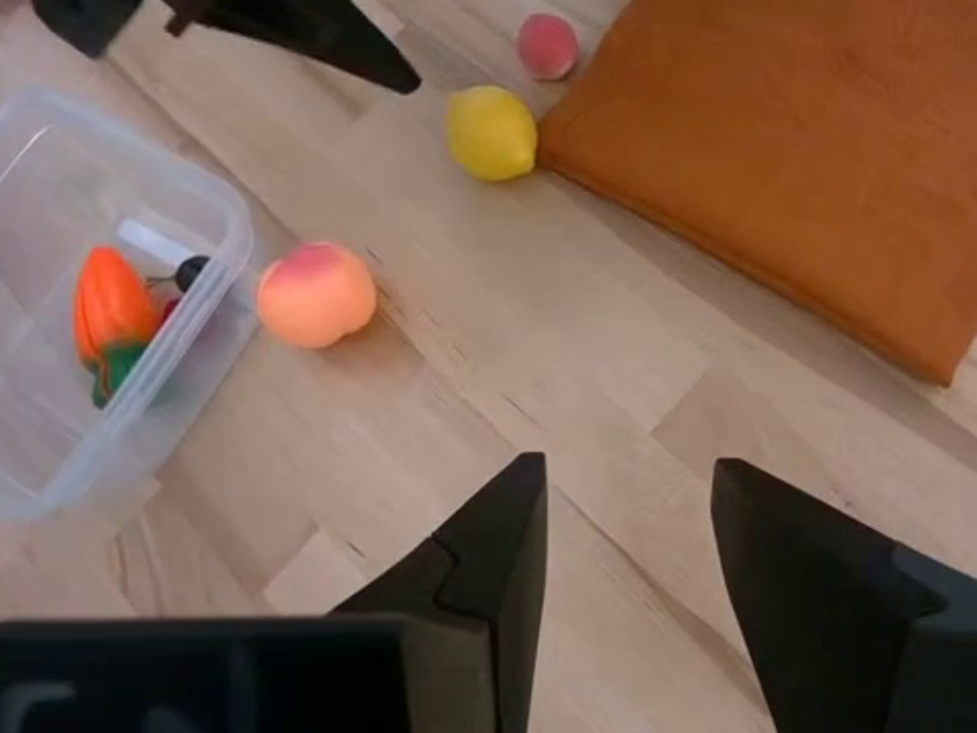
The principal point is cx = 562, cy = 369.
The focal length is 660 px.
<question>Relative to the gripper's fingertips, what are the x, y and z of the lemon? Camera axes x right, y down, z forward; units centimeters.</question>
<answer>(-4.4, -13.6, 21.1)</answer>
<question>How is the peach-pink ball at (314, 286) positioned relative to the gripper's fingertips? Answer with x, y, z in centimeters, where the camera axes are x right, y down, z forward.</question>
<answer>(-12.3, -5.8, 19.3)</answer>
